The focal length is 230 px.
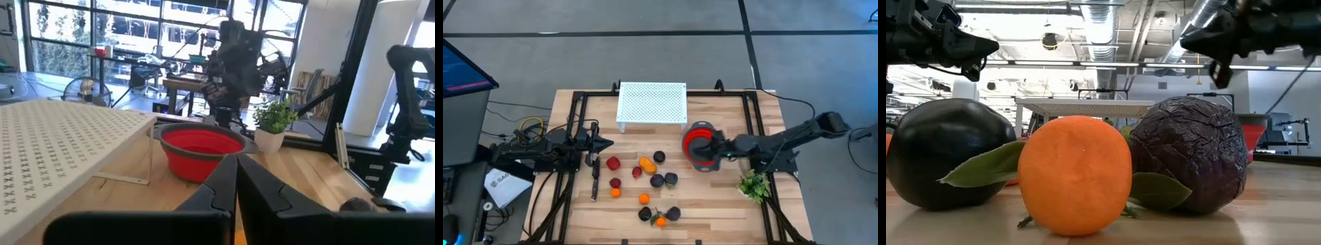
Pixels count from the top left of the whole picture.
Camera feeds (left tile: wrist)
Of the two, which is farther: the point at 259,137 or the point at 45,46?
the point at 45,46

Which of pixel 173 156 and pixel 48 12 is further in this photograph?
pixel 48 12

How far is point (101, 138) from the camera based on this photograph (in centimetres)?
29.5

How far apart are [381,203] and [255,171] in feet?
1.830

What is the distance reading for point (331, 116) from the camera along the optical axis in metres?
0.751

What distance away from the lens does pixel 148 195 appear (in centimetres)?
41.5

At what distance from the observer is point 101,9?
384.8cm

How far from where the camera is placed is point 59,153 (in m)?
0.240

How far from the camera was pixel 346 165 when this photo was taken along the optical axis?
0.673 m

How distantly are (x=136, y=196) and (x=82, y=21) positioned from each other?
4.519 metres

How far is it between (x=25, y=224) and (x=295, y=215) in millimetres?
179

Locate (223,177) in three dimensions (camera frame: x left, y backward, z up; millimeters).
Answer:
(-2, -79, -19)

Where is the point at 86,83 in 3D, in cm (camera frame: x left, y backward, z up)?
(184.4, -320.7, 54.6)

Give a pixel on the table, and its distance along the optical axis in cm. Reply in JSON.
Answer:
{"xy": [277, 168], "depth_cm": 60.2}

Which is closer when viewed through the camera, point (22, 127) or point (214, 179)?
point (214, 179)

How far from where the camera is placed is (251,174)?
0.082 meters

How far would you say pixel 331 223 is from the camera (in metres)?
0.034

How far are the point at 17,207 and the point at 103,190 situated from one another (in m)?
0.270
